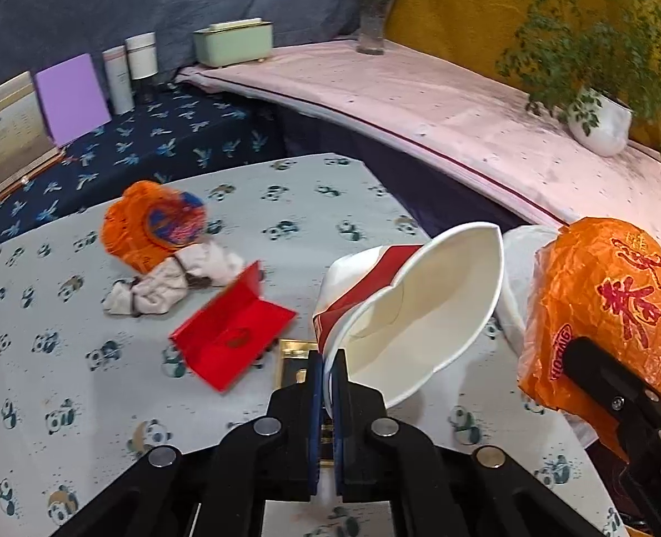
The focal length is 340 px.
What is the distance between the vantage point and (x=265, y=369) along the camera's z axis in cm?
25.1

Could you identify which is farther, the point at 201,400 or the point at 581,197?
the point at 581,197

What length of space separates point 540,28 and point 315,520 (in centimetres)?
77.9

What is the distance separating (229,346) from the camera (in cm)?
25.7

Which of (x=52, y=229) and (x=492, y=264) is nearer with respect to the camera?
(x=492, y=264)

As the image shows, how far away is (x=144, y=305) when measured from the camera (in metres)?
0.26

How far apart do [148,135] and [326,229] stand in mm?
528

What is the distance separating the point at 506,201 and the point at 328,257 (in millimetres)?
266

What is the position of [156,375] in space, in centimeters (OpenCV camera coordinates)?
(-13.9, 8.5, 23.8)

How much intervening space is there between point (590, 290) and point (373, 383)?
103 millimetres

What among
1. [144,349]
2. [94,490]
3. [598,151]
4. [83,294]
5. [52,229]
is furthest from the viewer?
[598,151]

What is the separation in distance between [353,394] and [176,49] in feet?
3.41

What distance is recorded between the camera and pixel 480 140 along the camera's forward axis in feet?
1.59

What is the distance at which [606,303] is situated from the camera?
0.356 ft

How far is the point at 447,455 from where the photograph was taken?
0.232 feet

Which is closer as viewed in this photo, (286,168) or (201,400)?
(201,400)

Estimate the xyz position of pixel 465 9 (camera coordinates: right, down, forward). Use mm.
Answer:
(427, -817, 784)

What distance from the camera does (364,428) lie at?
0.264 feet

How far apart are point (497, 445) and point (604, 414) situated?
13.5 centimetres

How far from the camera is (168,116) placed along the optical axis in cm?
69.5

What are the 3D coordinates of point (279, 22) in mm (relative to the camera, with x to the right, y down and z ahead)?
(-166, -809, 903)

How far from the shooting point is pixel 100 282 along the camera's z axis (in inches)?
11.89

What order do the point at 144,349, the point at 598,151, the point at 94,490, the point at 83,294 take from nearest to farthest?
the point at 94,490, the point at 144,349, the point at 83,294, the point at 598,151
